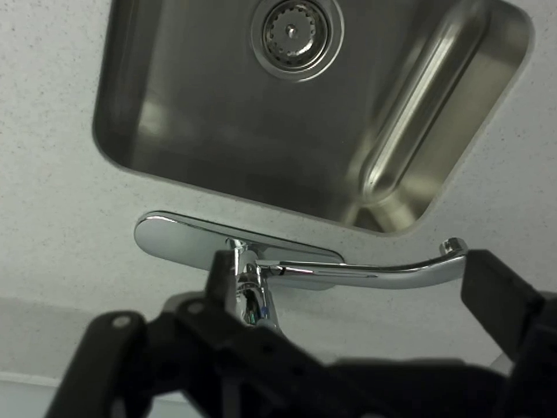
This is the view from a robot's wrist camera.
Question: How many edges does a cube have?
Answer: A cube has twelve edges.

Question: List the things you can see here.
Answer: Sink, drain, faucet, countertop, black gripper parts

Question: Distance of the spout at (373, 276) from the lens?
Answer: 38.0 centimeters

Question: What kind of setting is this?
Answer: It is a sink area with a pale, speckled countertop.

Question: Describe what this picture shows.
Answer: A view from above shows a stainless steel sink with a drain and a chrome faucet set in a light speckled counter, with black gripper parts along the bottom edge.

